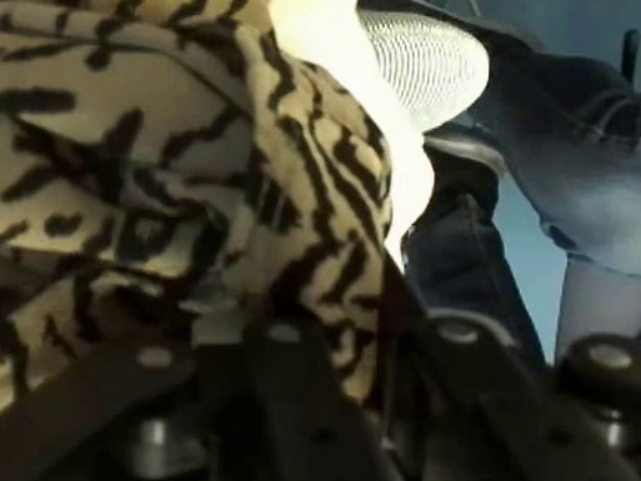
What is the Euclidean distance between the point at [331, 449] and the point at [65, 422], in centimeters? 3.1
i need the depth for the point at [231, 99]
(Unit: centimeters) 14.5
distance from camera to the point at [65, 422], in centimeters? 10.4
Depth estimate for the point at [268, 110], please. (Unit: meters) 0.142
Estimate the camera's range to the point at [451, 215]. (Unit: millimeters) 1151
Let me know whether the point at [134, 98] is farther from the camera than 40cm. no
